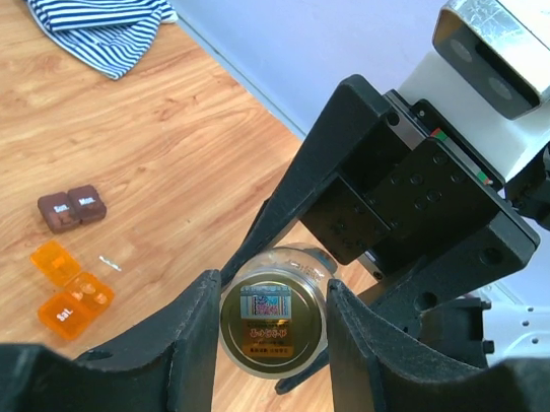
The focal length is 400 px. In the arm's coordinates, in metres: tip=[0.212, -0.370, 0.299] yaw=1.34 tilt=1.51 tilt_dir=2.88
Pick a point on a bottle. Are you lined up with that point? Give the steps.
Bottle: pixel (273, 309)
Spot straight below the gripper: (276, 285)
Gap right in the picture ≈ -0.002 m
Gap up in the picture ≈ -0.013 m
Picture right, in the arm's axes = (cos(yaw), sin(yaw)) = (cos(1.34), sin(1.34)) = (0.229, 0.973)
Picture up, in the arm's axes = (-sin(yaw), cos(yaw)) = (-0.973, 0.229)
Move = gap right × picture right + gap up × picture up = -0.002 × (0.229, 0.973) + (-0.013) × (-0.973, 0.229) = (0.012, -0.005) m
Target = tip + move = (0.212, -0.370) + (0.012, -0.005) = (0.224, -0.375) m
Length of the move = √(0.012² + (-0.005)²) = 0.013 m
Lined up (within 0.02 m)? 0.013 < 0.02, so yes
